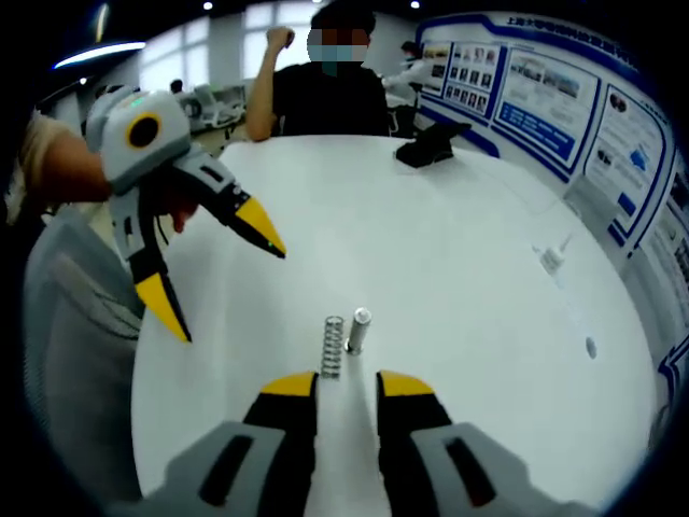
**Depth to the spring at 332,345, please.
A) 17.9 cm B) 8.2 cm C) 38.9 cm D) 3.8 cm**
A

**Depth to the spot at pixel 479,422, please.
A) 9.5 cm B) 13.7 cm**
B

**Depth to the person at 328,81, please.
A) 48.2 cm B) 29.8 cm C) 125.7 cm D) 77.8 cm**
A

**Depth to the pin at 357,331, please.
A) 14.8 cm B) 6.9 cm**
A

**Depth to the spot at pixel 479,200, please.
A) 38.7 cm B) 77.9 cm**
A

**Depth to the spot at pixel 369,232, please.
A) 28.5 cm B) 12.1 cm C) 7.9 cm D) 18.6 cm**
A

